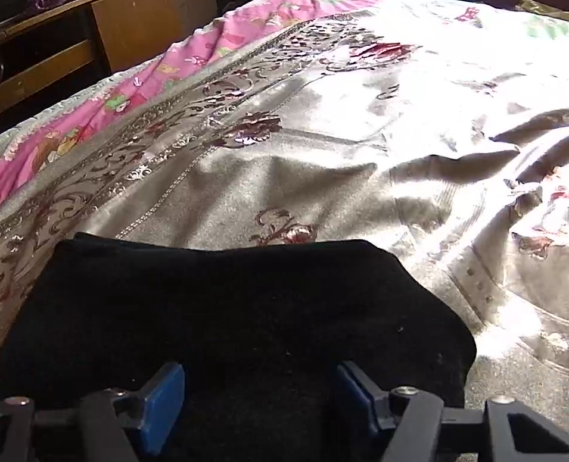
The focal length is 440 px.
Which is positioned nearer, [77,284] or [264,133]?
[77,284]

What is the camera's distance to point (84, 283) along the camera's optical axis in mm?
176

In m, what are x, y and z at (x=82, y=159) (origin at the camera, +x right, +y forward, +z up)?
(-0.225, 0.458, 0.084)

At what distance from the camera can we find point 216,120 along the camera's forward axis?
1.550 feet

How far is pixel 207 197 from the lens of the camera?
0.342 m

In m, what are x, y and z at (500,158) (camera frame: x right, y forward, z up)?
(0.194, 0.362, 0.068)

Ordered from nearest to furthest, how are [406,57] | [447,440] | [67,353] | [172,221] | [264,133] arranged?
[447,440]
[67,353]
[172,221]
[264,133]
[406,57]

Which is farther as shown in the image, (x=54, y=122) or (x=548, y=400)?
(x=54, y=122)

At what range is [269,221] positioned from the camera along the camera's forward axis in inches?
12.32

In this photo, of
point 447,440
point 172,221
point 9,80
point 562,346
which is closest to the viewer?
point 447,440

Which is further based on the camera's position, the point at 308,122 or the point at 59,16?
the point at 59,16

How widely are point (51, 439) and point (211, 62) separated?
696mm

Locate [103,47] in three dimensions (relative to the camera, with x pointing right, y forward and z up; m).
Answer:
(-0.528, 1.165, 0.560)

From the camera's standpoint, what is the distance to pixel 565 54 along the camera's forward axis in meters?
0.608

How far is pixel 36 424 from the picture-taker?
0.072m

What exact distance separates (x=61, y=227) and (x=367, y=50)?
1.621ft

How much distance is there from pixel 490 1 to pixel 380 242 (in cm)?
187.7

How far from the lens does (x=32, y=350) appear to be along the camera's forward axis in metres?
0.155

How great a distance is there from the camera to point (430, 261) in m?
0.266

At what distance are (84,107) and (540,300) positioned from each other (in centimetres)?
64.4

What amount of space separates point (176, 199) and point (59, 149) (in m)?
0.256

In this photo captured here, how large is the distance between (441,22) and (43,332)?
34.35 inches

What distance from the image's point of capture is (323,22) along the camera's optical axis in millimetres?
802
